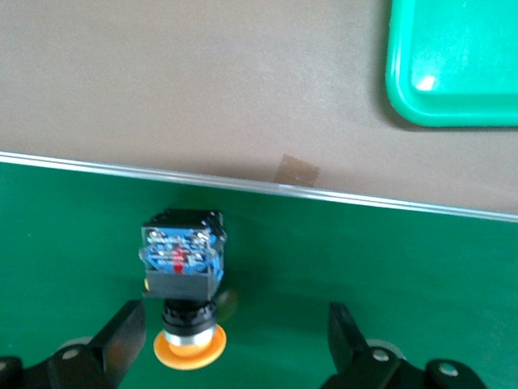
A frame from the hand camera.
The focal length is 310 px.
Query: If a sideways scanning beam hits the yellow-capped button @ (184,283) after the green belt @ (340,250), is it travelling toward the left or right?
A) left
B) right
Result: A
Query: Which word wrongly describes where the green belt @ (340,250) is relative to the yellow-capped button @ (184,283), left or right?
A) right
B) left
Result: B
